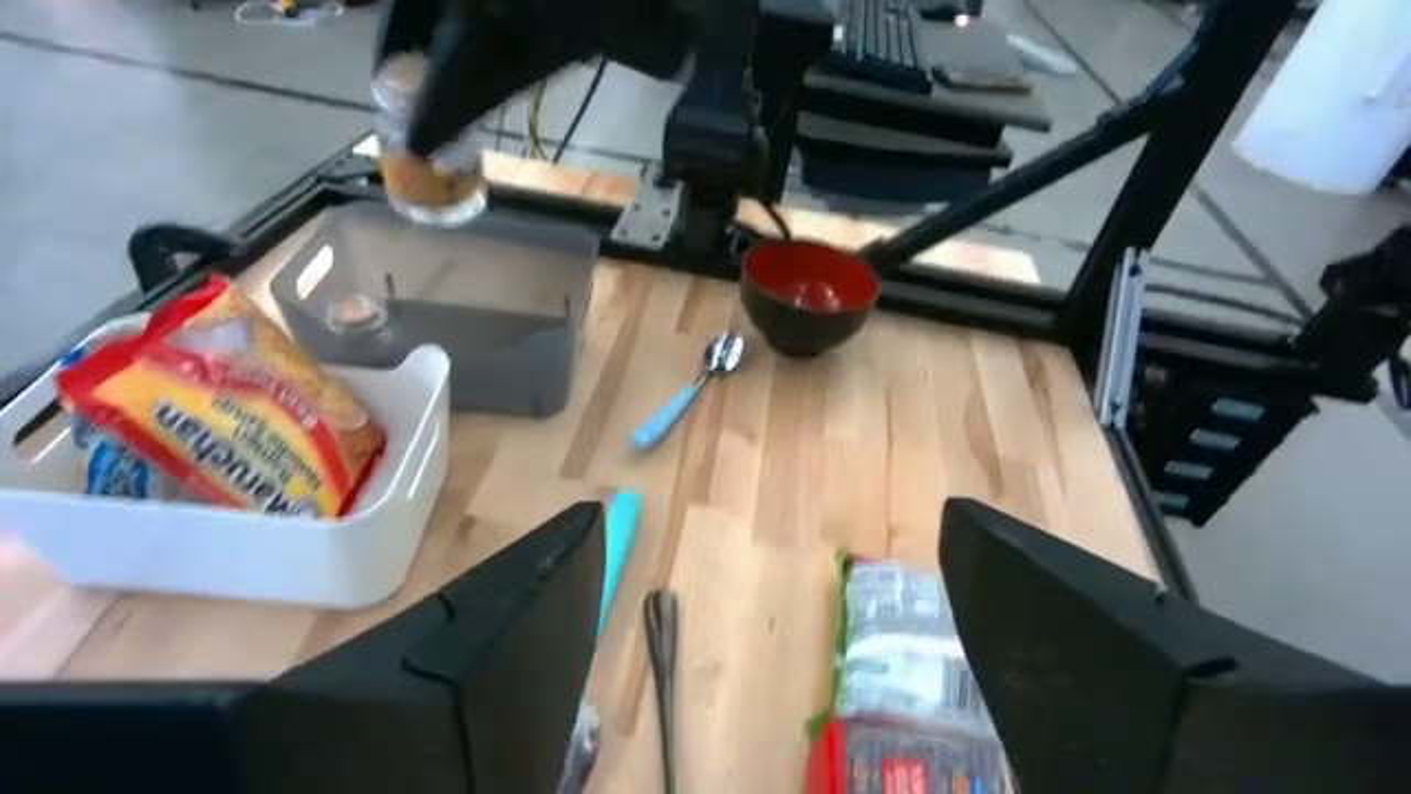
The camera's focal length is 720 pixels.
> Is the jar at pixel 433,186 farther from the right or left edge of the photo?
Right
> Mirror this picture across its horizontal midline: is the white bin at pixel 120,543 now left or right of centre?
Left
